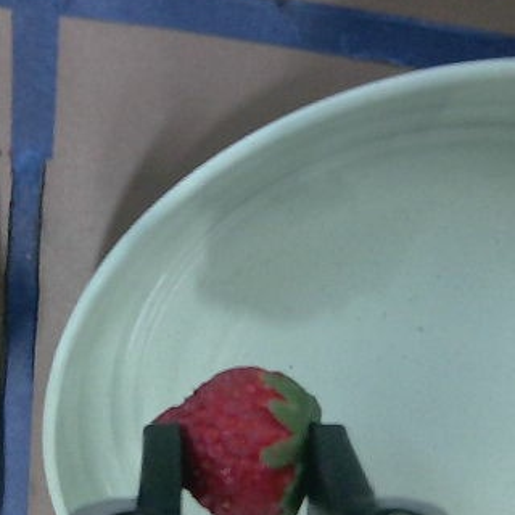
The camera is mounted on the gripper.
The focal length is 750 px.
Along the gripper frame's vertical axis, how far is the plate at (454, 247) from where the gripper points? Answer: up by 4.4 cm
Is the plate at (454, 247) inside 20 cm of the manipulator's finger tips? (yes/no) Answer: yes
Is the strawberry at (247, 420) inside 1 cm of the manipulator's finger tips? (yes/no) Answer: no
